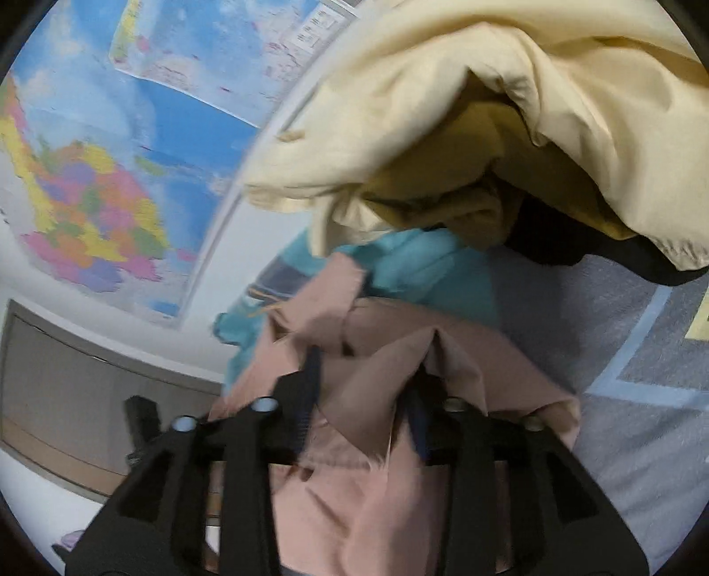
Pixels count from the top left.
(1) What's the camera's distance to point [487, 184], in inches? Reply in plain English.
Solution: Measured from the camera, point [487, 184] is 3.6 inches away.
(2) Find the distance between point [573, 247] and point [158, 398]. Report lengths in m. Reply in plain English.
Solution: The Euclidean distance from point [573, 247] to point [158, 398] measures 1.630 metres.
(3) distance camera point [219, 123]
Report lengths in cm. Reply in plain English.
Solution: Along the camera's viewing axis, point [219, 123] is 19.1 centimetres out.
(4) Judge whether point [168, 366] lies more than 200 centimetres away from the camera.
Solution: No
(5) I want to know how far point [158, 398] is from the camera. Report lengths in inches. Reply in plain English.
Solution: In camera coordinates, point [158, 398] has a depth of 42.7 inches.
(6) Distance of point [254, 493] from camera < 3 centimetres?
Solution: No
